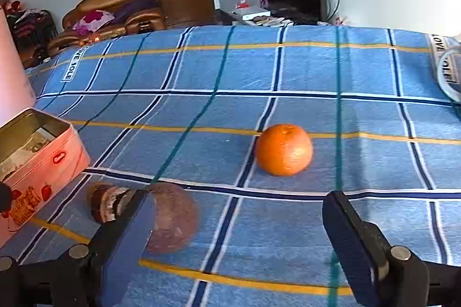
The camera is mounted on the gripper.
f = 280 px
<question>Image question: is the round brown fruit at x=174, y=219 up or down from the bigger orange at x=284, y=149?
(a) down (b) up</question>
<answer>(a)</answer>
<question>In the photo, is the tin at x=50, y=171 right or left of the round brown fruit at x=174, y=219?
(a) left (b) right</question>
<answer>(a)</answer>
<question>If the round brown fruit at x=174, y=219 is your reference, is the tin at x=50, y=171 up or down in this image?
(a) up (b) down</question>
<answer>(a)</answer>
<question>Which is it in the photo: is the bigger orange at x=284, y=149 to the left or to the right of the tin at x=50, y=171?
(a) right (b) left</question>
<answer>(a)</answer>
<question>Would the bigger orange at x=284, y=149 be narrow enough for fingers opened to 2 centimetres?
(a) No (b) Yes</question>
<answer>(a)</answer>
